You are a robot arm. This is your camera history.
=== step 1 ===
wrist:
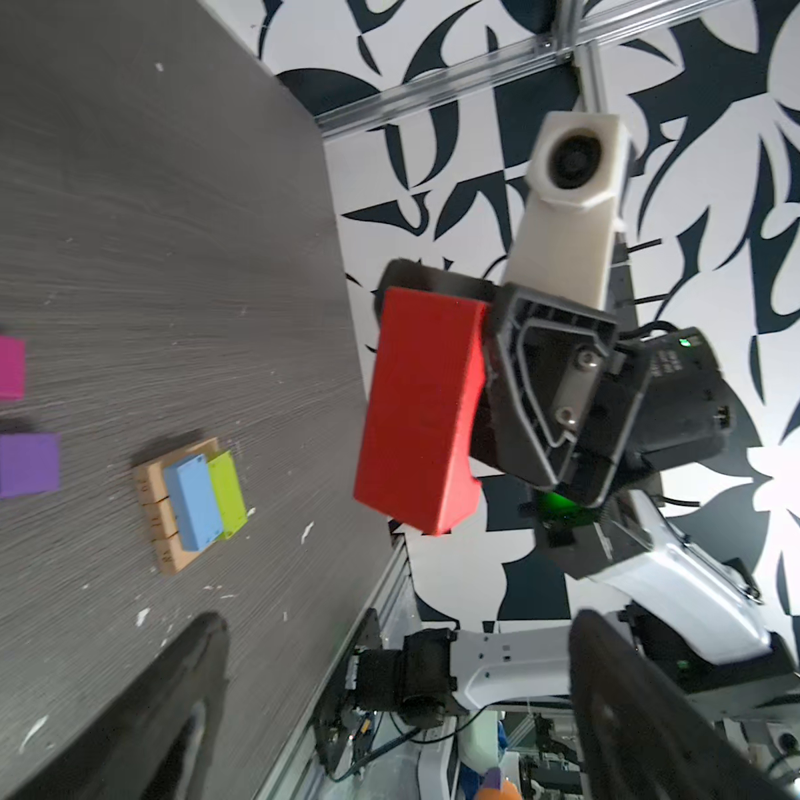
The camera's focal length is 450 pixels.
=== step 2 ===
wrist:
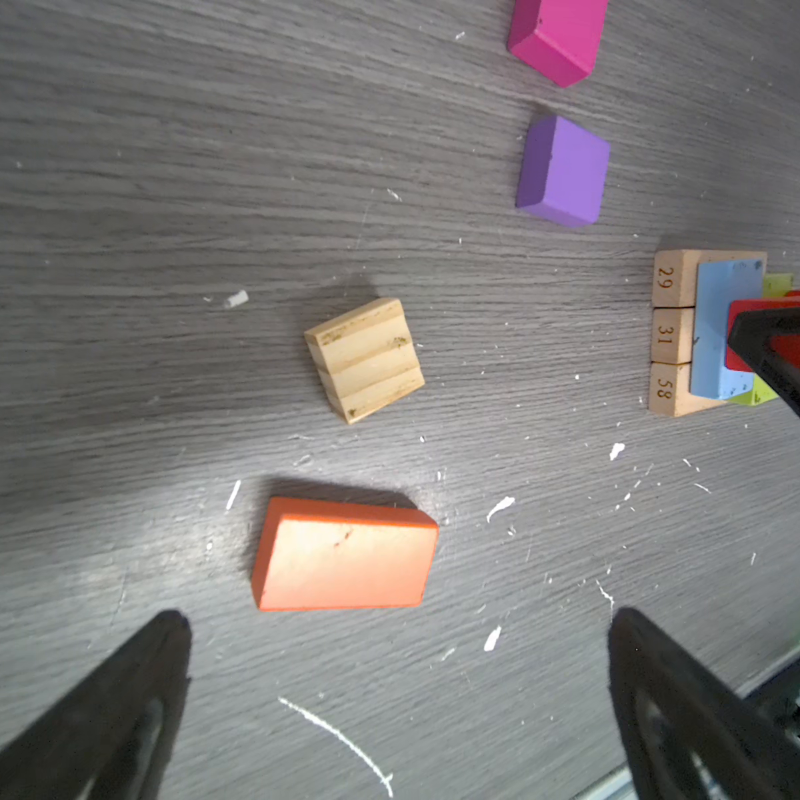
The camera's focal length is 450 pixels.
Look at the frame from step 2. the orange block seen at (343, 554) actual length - 6 centimeters
